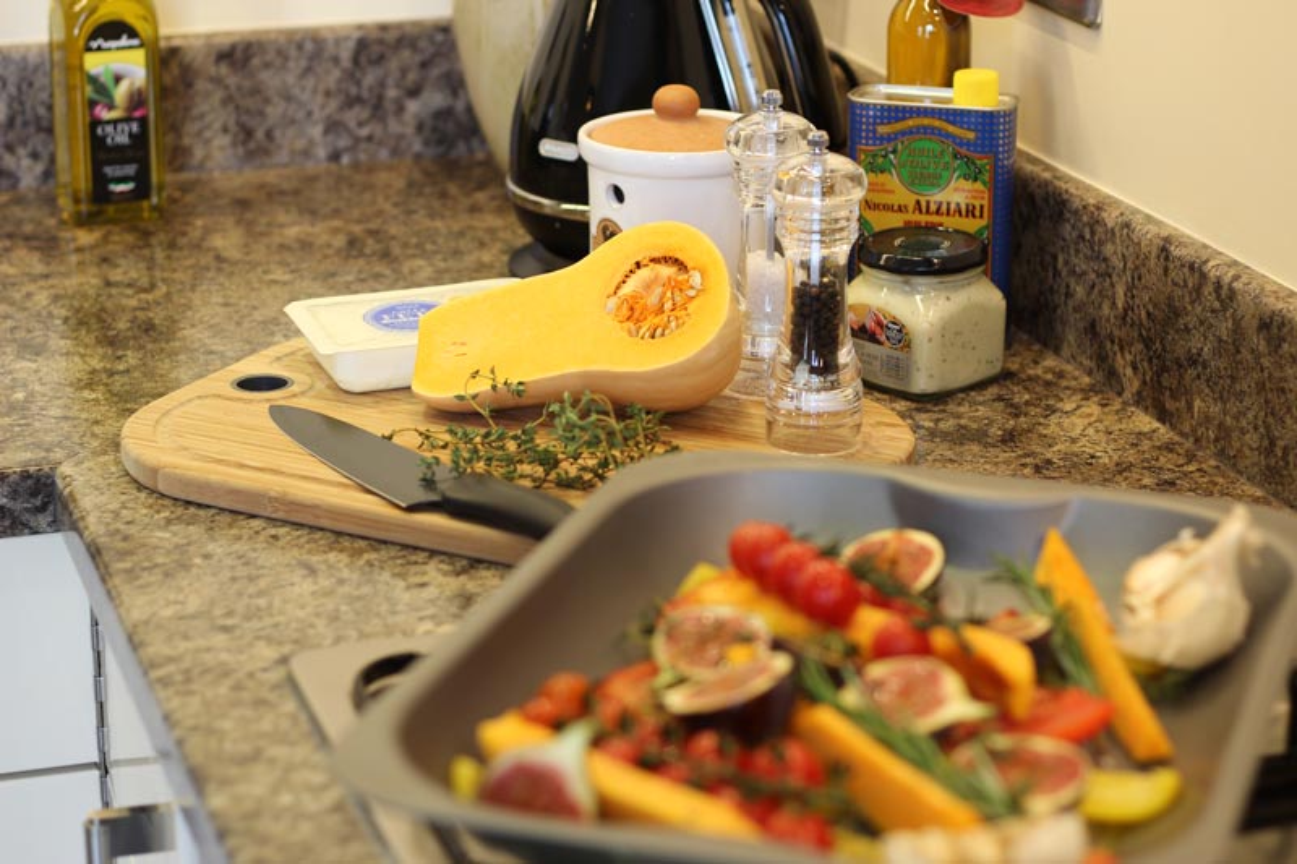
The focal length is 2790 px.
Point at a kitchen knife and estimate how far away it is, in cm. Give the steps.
Pixel: (407, 474)
Edges: (271, 419), (553, 526)
Size in pixels = sqrt((553 - 271)**2 + (526 - 419)**2) = 302 px
Real size ~ 15.7 cm
Distance from the camera = focal length * real size / size in pixels = 2790 * 15.7 / 302 = 145.0 cm
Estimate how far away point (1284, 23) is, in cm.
144.7
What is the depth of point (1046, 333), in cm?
171.5
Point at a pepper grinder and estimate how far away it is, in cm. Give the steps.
Pixel: (817, 305)
Edges: (814, 451), (817, 130)
Size in pixels = sqrt((817 - 814)**2 + (451 - 130)**2) = 321 px
Real size ~ 17.2 cm
Distance from the camera = focal length * real size / size in pixels = 2790 * 17.2 / 321 = 149.5 cm
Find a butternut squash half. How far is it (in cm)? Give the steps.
Pixel: (590, 329)
Edges: (415, 365), (736, 303)
Size in pixels = sqrt((736 - 415)**2 + (365 - 303)**2) = 327 px
Real size ~ 18.2 cm
Distance from the camera = focal length * real size / size in pixels = 2790 * 18.2 / 327 = 155.3 cm
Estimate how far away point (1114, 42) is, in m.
1.63
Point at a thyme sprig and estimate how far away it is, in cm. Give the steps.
Pixel: (545, 438)
Edges: (389, 438), (675, 444)
Size in pixels = sqrt((675 - 389)**2 + (444 - 438)**2) = 286 px
Real size ~ 15.2 cm
Distance from the camera = focal length * real size / size in pixels = 2790 * 15.2 / 286 = 148.3 cm
